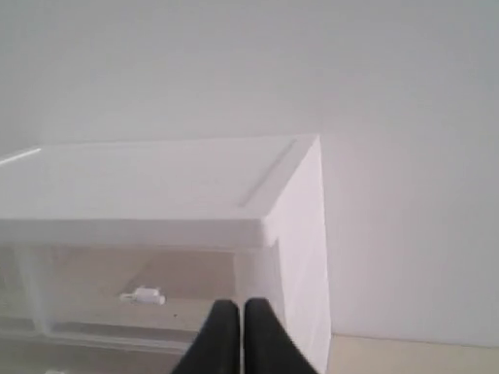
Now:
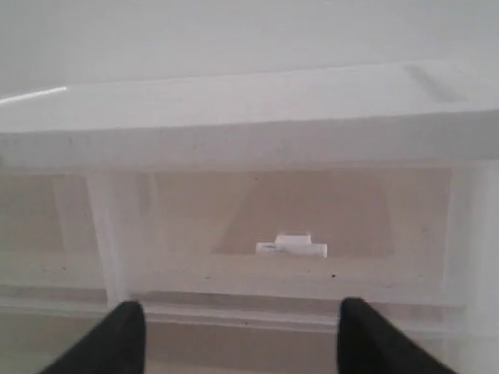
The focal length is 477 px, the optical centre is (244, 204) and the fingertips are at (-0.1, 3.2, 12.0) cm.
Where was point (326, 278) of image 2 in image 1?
[171, 316]
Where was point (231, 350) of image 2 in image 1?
[118, 364]
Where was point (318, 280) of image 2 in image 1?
[166, 317]
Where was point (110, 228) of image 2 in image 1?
[33, 280]
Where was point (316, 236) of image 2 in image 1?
[163, 288]
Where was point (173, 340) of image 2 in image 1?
[81, 356]
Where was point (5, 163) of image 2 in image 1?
out of view
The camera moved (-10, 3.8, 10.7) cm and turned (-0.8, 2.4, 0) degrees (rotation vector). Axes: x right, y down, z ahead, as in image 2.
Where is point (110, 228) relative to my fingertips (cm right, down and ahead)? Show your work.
Same point in image 1: (33, 280)
Lens distortion: small
Without the rotation = (33, 280) rotated by (0.8, -2.4, 0) degrees = (9, 275)
Shift in x = 9 - 110 = -101 px
Pixels from centre = 9 - 244 = -235 px
Depth = (focal length * move right - pixels from centre * move ahead) / shift = (477 * (-10) - (-235) * 10.7) / (-101) = (-4770 - (-2514.5)) / (-101) = -2255.5 / (-101) = 22.3 cm
Right of the camera = (x - centre x) * depth / focal length = (110 - 244) * 22.3 / 477 = -6.3 cm
Down from the camera = (y - centre y) * depth / focal length = (228 - 204) * 22.3 / 477 = 1.1 cm
Offset = (right, down, depth) - fingertips = (-6.3, 1.1, 22.3) - (-0.1, 3.2, 12.0) = (-6.2, -2.1, 10.3) cm
If I closed now, would that point be between the fingertips? no
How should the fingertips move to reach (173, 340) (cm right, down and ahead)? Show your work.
Same point in image 1: (81, 356)
Lens distortion: small
Without the rotation = (81, 356) rotated by (0.8, -2.4, 0) degrees = (59, 351)
Shift in x = 59 - 173 = -114 px
Pixels from centre = 59 - 244 = -185 px
Depth = (focal length * move right - pixels from centre * move ahead) / shift = (477 * (-10) - (-185) * 10.7) / (-114) = (-4770 - (-1979.5)) / (-114) = -2790.5 / (-114) = 24.5 cm
Right of the camera = (x - centre x) * depth / focal length = (173 - 244) * 24.5 / 477 = -3.6 cm
Down from the camera = (y - centre y) * depth / focal length = (340 - 204) * 24.5 / 477 = 7.0 cm
Offset = (right, down, depth) - fingertips = (-3.6, 7.0, 24.5) - (-0.1, 3.2, 12.0) = (-3.5, 3.8, 12.5) cm
If I closed now, would that point be between the fingertips? no
